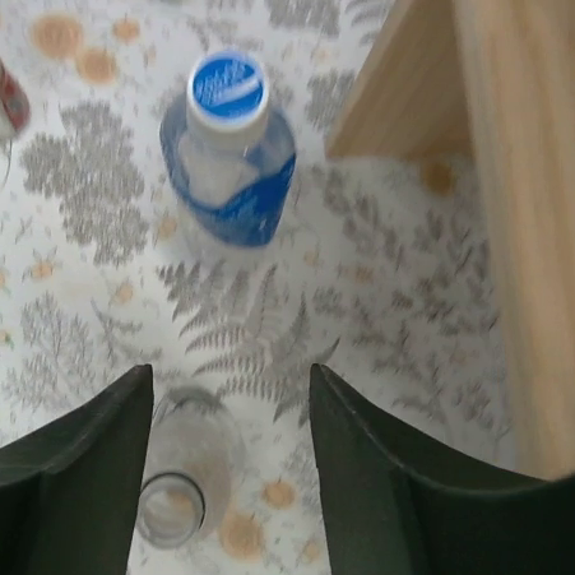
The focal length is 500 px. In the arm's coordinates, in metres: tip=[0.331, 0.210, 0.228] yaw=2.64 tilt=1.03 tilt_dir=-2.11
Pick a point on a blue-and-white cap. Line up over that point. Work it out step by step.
Blue-and-white cap: pixel (227, 86)
Going straight down, the gripper lands at: (216, 384)
Error right in the picture ≈ -0.001 m
Error up in the picture ≈ 0.098 m
Picture right, in the arm's axes = (cos(yaw), sin(yaw)) = (cos(2.64), sin(2.64)) = (-0.877, 0.481)
Picture up, in the arm's axes = (-sin(yaw), cos(yaw)) = (-0.481, -0.877)
Move = error right × picture right + error up × picture up = -0.001 × (-0.877, 0.481) + 0.098 × (-0.481, -0.877) = (-0.046, -0.086) m
Target = tip + move = (0.331, 0.210) + (-0.046, -0.086) = (0.285, 0.124) m
Length of the move = √((-0.046)² + (-0.086)²) = 0.098 m
Lined up before the move (within 0.02 m)? 0.098 ≥ 0.02, so no
